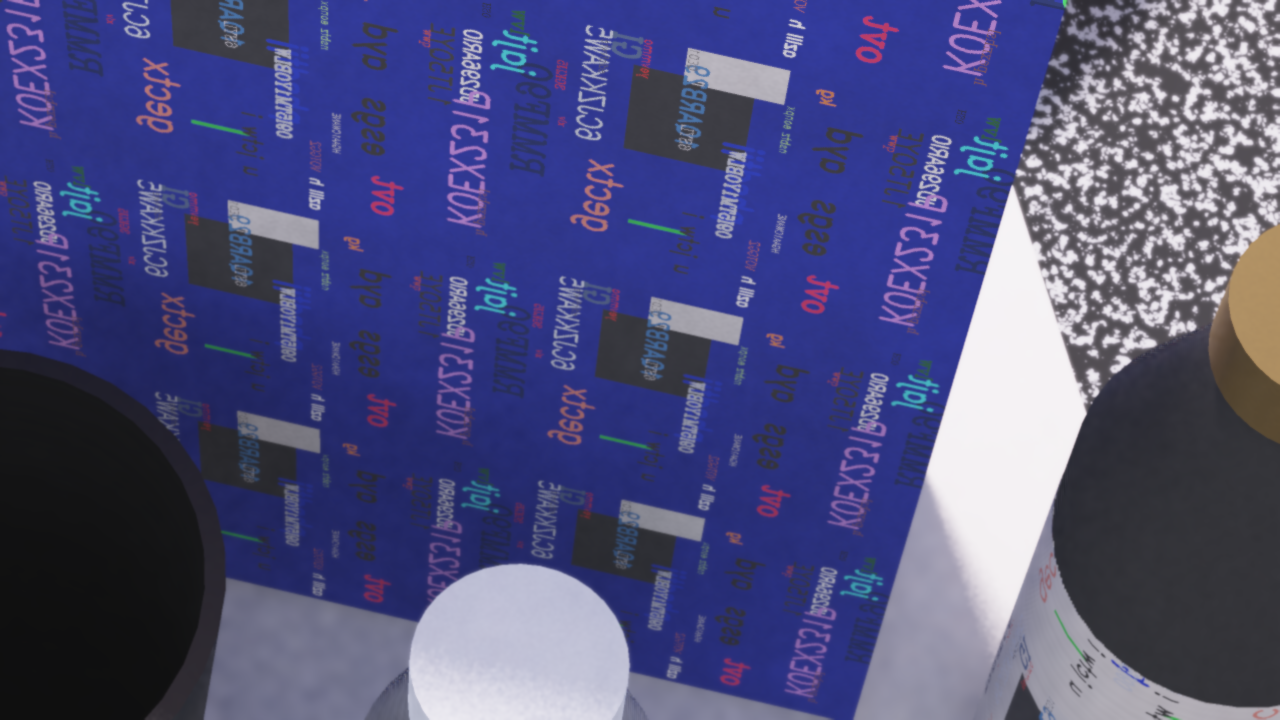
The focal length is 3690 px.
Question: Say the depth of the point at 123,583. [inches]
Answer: Roughly 22.6 inches.

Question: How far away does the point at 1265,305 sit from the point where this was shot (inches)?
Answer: Close to 19.4 inches.

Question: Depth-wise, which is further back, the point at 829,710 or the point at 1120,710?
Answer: It's the point at 829,710.

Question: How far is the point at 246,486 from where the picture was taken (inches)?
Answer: Depth: 24.3 inches.

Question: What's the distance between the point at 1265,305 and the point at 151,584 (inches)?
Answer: roughly 7.0 inches

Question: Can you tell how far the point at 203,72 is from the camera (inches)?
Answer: Estimated at 20.2 inches.

